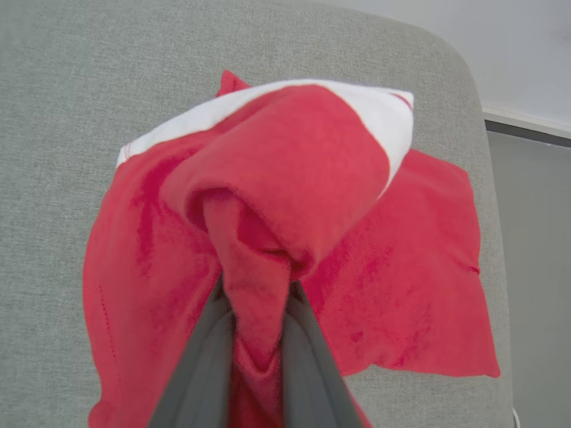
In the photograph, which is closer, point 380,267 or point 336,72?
point 380,267

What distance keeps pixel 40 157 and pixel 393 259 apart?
0.244 meters

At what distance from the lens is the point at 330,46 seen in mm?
267

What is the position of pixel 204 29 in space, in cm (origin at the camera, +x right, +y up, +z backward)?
(-6.6, 15.2, -23.4)

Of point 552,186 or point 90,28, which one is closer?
point 90,28

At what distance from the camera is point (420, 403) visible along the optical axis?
0.222 m

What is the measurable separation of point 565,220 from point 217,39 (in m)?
0.926

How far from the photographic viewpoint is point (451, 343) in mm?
212

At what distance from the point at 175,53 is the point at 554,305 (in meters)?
0.866

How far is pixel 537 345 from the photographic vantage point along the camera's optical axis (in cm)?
62.8

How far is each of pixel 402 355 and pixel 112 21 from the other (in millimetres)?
327

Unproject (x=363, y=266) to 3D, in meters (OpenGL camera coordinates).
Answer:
(0.051, -0.035, -0.200)

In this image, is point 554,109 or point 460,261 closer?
point 460,261

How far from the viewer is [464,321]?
0.713ft

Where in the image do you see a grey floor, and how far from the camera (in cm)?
(554,268), 69.4 cm

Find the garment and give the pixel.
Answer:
(286, 197)

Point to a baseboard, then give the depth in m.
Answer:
[554,128], 0.766 m

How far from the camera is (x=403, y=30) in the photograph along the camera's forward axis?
299 mm

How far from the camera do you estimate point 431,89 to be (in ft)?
0.954

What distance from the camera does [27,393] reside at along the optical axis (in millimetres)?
152
